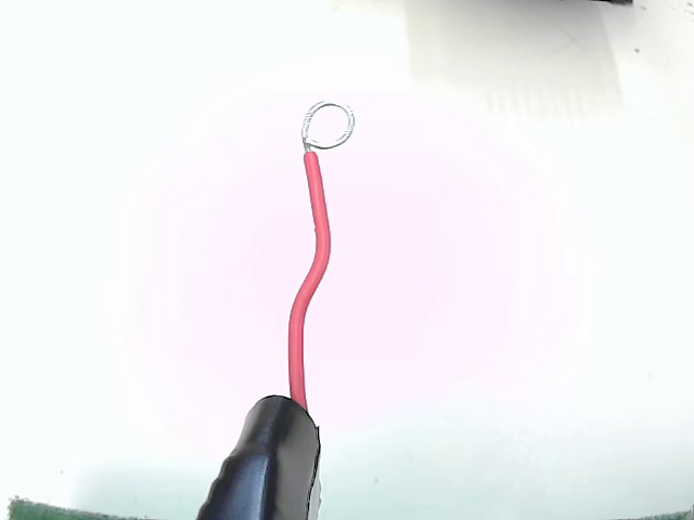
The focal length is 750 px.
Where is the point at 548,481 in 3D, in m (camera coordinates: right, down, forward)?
(0.058, 0.071, 0.226)

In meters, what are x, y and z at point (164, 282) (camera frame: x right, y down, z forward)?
(-0.072, 0.007, 0.258)

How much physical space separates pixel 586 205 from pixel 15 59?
26.7 centimetres

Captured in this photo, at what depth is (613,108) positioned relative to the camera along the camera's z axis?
28.5cm

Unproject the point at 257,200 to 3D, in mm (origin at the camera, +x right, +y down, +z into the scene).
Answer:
(-40, -23, 270)

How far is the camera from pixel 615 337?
0.245 meters

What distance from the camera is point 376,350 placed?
0.808 feet

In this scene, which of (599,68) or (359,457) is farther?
(599,68)

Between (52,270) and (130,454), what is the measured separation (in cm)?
7.9

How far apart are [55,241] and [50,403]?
0.214 feet

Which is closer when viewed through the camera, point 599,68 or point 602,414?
point 602,414

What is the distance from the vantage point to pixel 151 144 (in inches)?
11.14

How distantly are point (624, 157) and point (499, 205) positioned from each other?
0.057 meters

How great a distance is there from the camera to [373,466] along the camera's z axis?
0.756 ft

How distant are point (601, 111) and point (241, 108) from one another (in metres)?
0.145

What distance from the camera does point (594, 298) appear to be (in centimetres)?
25.2

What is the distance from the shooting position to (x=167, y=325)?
25.1 cm

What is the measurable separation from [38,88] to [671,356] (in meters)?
0.287

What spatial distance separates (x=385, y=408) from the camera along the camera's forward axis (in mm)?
238

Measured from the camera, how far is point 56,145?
0.286 m
